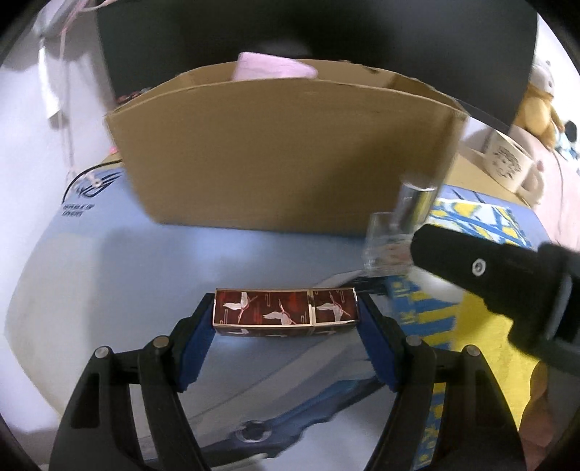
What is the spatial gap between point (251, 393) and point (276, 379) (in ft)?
0.053

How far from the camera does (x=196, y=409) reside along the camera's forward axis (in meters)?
0.087

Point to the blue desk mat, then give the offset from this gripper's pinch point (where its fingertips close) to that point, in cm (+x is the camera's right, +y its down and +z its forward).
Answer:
(108,260), offset (-15.3, -1.5, 1.6)

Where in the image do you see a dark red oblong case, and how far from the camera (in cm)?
(285, 308), 10.5 cm

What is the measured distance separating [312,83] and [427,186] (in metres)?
0.070

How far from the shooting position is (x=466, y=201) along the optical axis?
20.3 cm

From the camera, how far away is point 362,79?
183mm

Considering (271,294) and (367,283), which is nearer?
(271,294)

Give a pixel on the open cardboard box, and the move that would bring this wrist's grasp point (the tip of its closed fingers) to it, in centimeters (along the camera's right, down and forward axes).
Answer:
(282, 144), offset (-0.2, -8.1, -2.7)

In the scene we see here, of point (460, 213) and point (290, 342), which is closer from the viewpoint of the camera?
point (290, 342)

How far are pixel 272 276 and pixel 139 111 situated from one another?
131mm

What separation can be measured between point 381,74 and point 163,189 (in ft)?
0.772

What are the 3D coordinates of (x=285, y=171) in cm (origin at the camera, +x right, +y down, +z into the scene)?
(-0.1, -3.6, 11.7)

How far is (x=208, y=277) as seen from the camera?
0.141m

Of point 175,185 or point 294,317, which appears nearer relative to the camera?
point 294,317

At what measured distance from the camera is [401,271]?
0.141 meters

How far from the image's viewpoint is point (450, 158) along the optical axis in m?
0.090

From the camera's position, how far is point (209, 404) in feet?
0.294

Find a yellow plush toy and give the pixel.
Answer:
[536, 105]

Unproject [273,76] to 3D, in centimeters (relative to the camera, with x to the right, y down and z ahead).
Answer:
(-1.1, -12.6, 14.1)

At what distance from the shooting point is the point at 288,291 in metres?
0.110

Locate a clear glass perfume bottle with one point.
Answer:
(395, 231)
